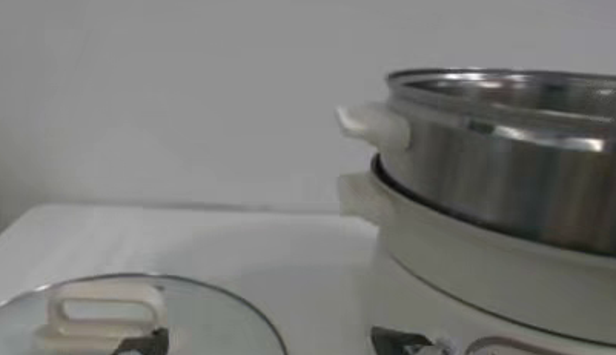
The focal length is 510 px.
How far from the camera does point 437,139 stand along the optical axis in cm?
33.7

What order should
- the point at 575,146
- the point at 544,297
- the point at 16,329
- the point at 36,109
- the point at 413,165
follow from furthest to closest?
the point at 36,109 > the point at 16,329 > the point at 413,165 > the point at 544,297 > the point at 575,146

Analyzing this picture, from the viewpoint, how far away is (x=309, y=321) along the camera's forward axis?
1.526 ft

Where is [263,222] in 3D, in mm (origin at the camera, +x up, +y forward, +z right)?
(-61, 687, -62)

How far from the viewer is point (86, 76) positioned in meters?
0.66

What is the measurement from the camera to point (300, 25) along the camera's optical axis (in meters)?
0.66

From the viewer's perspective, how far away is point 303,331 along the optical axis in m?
0.45

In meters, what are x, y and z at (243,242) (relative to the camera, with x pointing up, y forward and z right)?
(-0.080, 0.622, -0.081)

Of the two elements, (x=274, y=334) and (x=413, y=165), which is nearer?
(x=413, y=165)

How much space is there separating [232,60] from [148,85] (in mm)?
117

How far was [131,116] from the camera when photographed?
67.6 centimetres

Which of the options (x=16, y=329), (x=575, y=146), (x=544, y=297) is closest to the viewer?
(x=575, y=146)

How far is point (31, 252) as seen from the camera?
0.55 meters

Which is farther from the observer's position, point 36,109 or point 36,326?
point 36,109

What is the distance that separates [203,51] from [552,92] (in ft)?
1.31

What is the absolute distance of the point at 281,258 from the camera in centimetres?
58.8

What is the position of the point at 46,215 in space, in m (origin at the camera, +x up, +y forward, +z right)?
(-0.051, 0.651, -0.357)

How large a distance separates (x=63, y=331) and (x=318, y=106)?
0.44 m

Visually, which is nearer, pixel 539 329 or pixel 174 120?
pixel 539 329

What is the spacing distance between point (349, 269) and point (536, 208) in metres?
0.30

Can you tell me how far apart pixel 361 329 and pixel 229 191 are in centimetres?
32.6

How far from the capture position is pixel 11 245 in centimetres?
55.7

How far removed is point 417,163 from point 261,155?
37.8 cm
